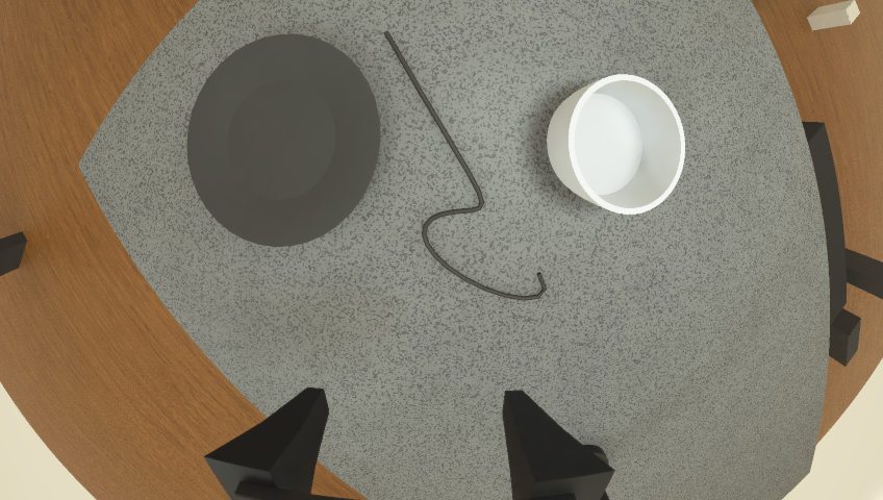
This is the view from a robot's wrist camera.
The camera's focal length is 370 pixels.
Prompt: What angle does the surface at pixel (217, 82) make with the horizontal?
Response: 14 degrees

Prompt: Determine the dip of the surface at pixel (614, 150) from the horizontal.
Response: 0 degrees

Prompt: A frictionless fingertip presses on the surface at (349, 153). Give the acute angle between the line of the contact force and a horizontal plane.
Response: 73 degrees

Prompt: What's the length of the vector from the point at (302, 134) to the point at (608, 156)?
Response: 290 millimeters

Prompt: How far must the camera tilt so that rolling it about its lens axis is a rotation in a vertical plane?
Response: 75 degrees

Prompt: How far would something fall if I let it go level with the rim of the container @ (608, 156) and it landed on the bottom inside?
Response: 60 millimeters

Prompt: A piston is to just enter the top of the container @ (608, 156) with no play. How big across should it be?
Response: 106 millimeters

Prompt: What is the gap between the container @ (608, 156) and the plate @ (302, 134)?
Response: 148 millimeters

